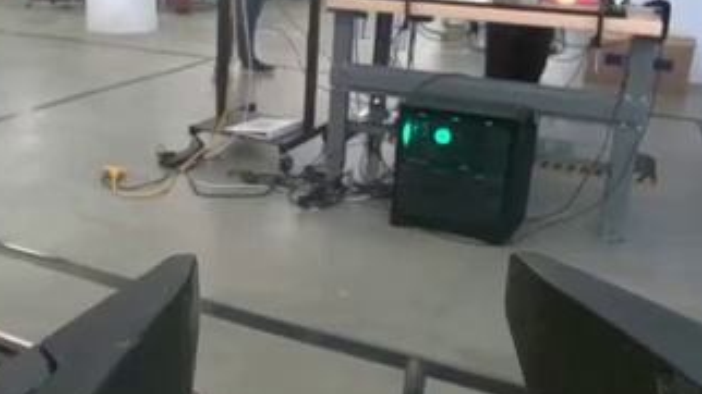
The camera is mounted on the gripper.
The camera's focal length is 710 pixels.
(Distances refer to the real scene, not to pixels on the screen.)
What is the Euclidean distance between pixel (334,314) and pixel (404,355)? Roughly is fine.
0.3 metres.

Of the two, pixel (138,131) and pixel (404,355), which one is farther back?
Pixel (138,131).

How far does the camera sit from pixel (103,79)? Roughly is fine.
4.6 metres.

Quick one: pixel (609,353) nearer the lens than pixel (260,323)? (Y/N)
Y.

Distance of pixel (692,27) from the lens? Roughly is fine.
5.8 metres.

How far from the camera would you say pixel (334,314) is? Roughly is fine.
2.2 metres.

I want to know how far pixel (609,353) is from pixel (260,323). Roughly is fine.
2.1 metres.

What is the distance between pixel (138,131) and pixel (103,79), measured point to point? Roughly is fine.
1.1 metres.

